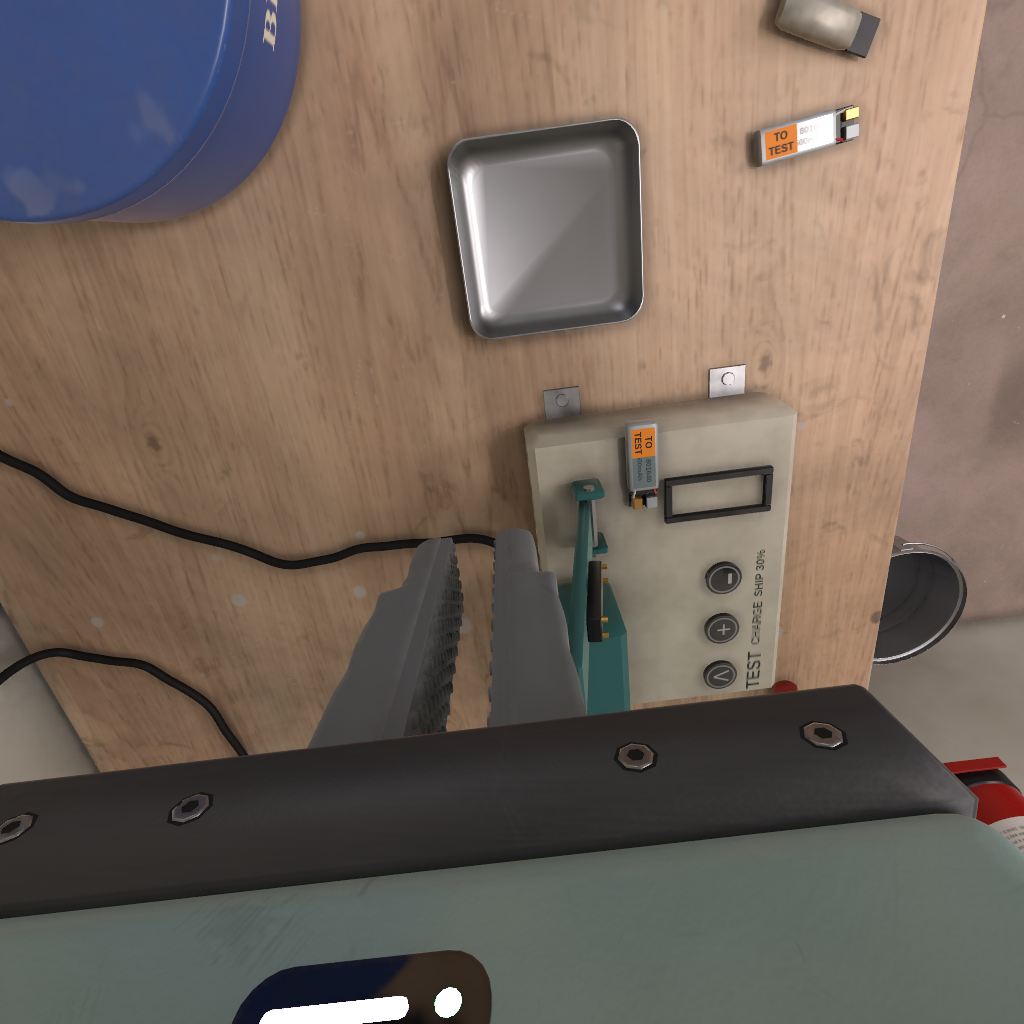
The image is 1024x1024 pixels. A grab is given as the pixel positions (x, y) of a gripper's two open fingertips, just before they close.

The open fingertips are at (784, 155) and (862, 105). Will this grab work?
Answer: No

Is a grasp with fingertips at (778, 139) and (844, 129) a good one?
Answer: No

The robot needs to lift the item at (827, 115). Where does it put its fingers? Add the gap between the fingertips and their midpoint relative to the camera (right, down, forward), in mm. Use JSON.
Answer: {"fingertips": [[800, 91], [803, 179]], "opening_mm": 39, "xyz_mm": [148, -192, 299]}

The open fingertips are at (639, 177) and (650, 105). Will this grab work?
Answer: No

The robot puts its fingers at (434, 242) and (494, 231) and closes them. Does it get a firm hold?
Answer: Yes

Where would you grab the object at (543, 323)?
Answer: [[602, 228], [656, 221]]

